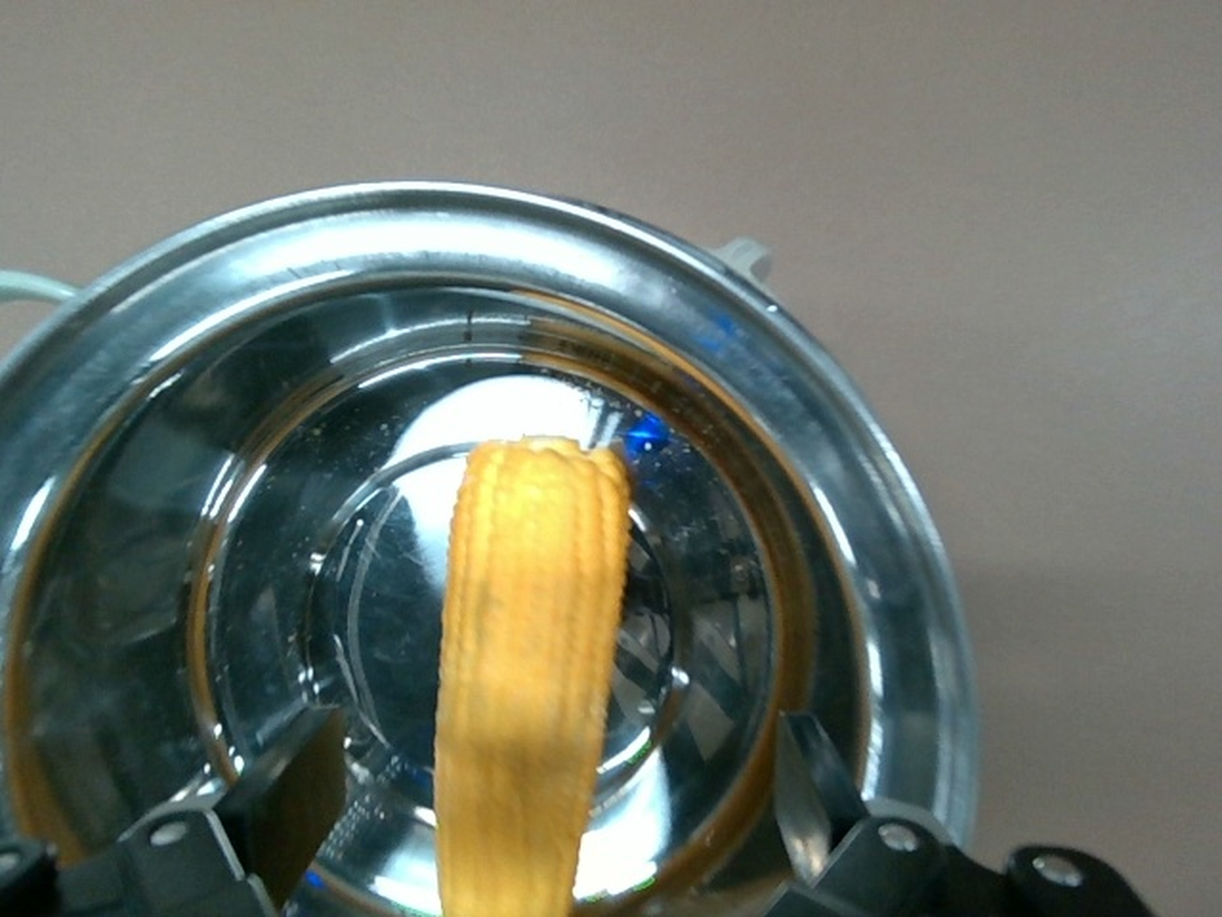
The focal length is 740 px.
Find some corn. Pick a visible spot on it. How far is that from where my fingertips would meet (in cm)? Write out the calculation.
Where the fingertips would meet: pixel (567, 730), depth: about 16.4 cm
Corn: pixel (541, 514), depth: about 18.1 cm
Forward = object depth - fingertip depth = 18.1 - 16.4 = 1.7 cm
Right of the fingertips: about -0.7 cm
Down from the fingertips: about -4.7 cm
Distance = sqrt(forward^2 + right^2 + down^2) = sqrt(1.7^2 + (-0.7)^2 + (-4.7)^2) = 5.0 cm
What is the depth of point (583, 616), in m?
0.181
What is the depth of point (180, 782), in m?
0.216
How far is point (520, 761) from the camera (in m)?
0.183
